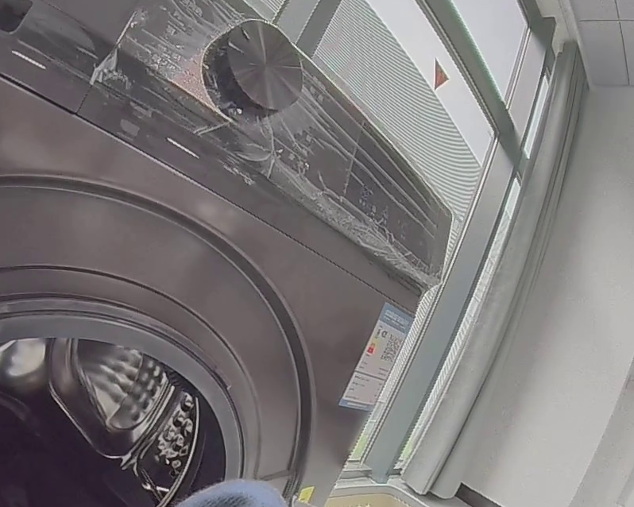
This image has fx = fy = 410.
From the viewpoint of this photo, the spot at [322, 459] is 1.3 ft away.
Out of the spot at [183, 195] and the spot at [508, 350], closest to the camera is the spot at [183, 195].
The camera is separated from the spot at [229, 443] by 1.0 ft.
Along the camera's viewing axis, the spot at [524, 211] is 7.3 ft out.
The z-distance from the camera to the spot at [446, 365] is 6.9 ft.
The spot at [508, 350] lies at a distance from the spot at [229, 443] of about 7.4 ft.
In camera coordinates, the spot at [458, 478] has a depth of 6.6 ft.
